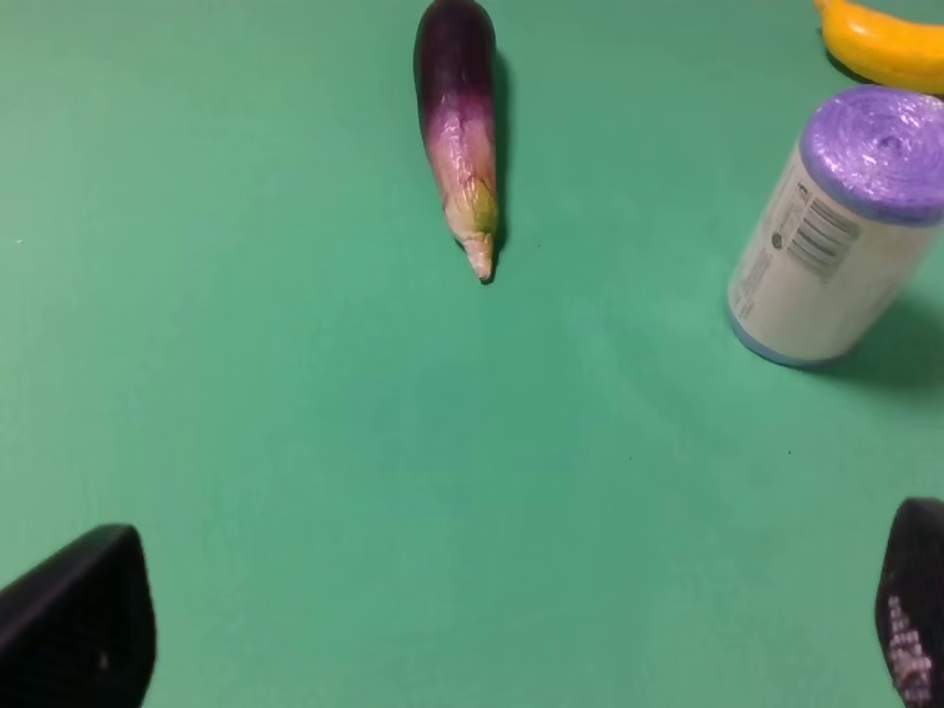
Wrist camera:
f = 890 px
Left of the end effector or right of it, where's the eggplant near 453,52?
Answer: The answer is left.
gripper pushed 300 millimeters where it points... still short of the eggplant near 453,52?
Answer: yes
